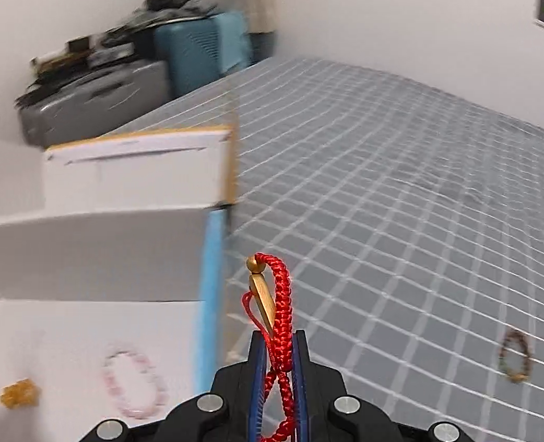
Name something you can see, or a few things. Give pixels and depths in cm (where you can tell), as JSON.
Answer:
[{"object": "grey checked bed cover", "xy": [404, 236], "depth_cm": 43.0}, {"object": "dark brown bead bracelet", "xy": [516, 356]}, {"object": "gold bar", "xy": [268, 319]}, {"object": "small lumpy yellow trinket", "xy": [20, 394], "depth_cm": 21.3}, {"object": "blue-edged wall", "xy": [216, 341]}]

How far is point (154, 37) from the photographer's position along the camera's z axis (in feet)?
2.941

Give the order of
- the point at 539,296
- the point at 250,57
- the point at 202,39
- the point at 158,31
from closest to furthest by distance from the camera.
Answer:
1. the point at 539,296
2. the point at 158,31
3. the point at 202,39
4. the point at 250,57

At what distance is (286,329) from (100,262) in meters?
0.245

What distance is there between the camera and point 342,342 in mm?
289

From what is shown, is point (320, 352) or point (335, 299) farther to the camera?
point (335, 299)

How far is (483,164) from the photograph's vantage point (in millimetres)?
660

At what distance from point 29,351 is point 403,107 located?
1.004m

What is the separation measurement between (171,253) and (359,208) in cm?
30.5

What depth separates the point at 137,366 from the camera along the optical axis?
260mm

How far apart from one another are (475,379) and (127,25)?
1231 millimetres

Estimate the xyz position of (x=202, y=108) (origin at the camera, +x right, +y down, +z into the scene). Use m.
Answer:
(-0.189, -0.311, 0.835)

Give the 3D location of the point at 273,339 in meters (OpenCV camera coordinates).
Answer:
(0.001, 0.043, 0.112)

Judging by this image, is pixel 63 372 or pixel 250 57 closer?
pixel 63 372

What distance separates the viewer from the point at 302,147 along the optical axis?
0.654 meters

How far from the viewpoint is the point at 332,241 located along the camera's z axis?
1.357 feet

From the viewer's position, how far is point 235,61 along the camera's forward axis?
1.114m

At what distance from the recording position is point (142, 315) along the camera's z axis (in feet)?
1.010
